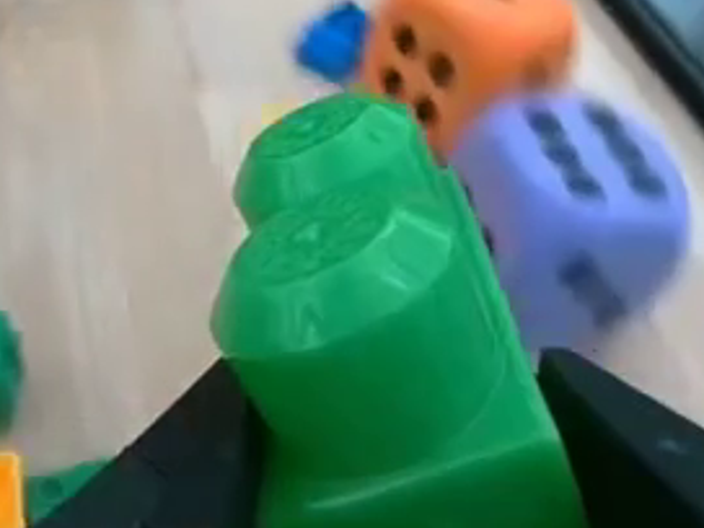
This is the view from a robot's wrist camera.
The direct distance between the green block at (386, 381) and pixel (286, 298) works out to 1.2 cm.
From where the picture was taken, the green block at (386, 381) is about 7.9 cm away.
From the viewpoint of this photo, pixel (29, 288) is 32.1 cm away.
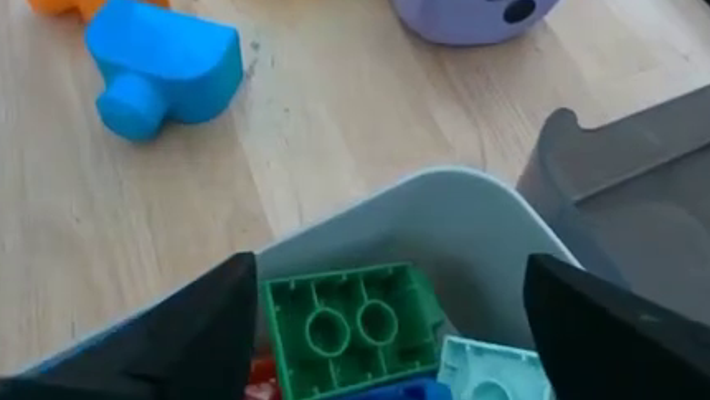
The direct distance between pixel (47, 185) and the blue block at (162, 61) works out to 7.2 cm.
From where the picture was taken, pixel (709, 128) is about 24.9 cm away.
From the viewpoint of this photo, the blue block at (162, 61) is 22.1 cm away.
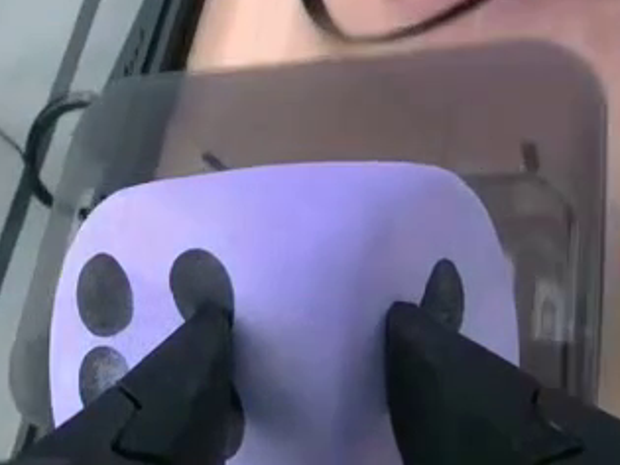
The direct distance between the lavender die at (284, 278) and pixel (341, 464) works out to 2.8 cm.
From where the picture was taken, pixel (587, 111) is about 18.9 cm away.
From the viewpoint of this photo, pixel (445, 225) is 12.4 cm away.
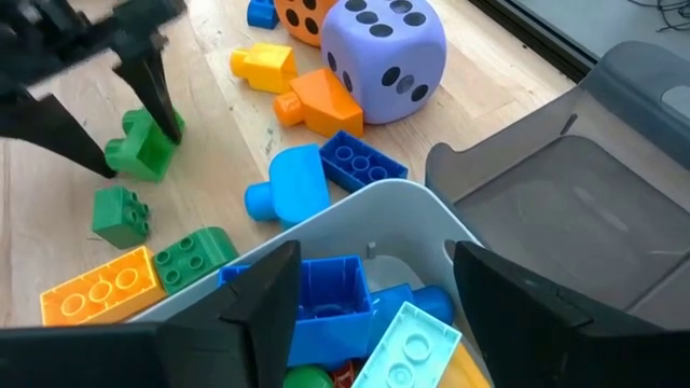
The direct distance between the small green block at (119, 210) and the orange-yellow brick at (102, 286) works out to 5.0 cm.
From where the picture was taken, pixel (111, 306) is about 20.9 cm away.
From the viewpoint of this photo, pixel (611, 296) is 21.7 cm away.
